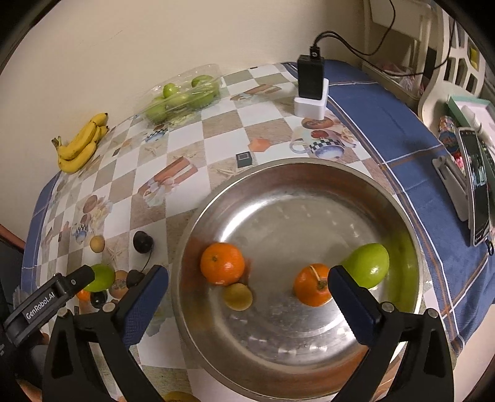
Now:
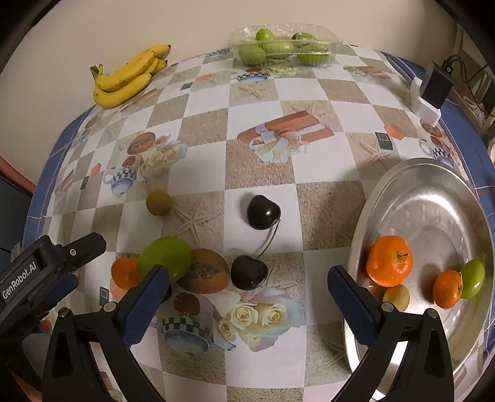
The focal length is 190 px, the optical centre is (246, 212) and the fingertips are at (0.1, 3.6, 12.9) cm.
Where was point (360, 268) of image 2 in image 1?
[195, 272]
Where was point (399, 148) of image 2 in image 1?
[260, 161]
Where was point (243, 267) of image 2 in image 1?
[130, 277]
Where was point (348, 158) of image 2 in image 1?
[205, 187]
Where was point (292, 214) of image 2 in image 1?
[162, 239]
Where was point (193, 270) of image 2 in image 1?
[116, 284]
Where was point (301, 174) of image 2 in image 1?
[169, 210]
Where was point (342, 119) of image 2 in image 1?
[208, 154]
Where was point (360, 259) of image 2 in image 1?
[187, 266]
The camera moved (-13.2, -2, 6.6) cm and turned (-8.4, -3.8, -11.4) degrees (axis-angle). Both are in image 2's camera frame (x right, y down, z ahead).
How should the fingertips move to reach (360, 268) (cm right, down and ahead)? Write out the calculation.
Same point in image 1: (195, 272)
Lens distortion: too large to triangulate
Estimated depth ≈ 12.1 cm
Right of the camera ≈ 8.7 cm
Down from the camera ≈ 4.3 cm
Offset = (right, down, depth) − fingertips = (8.7, 4.3, 12.1) − (0.1, 3.6, 12.9) = (8.6, 0.7, -0.8) cm
Between the fingers? no
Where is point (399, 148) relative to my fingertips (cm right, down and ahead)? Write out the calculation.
Same point in image 1: (260, 161)
Lens distortion: too large to triangulate
Estimated depth ≈ 16.2 cm
Right of the camera ≈ 18.2 cm
Down from the camera ≈ -7.6 cm
Offset = (right, down, depth) − fingertips = (18.2, -7.6, 16.2) − (0.1, 3.6, 12.9) = (18.1, -11.2, 3.3) cm
Between the fingers? no
